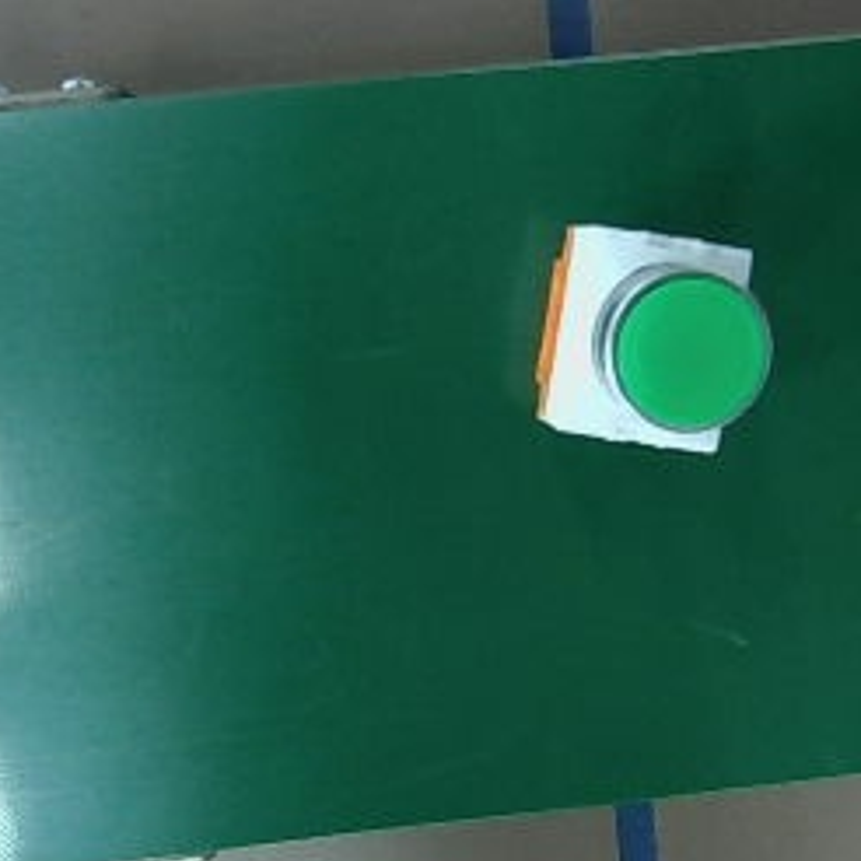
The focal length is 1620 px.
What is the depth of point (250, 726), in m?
0.328
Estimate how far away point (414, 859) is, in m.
0.410
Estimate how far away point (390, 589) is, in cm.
32.7
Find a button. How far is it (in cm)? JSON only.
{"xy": [652, 344], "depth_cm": 27.8}
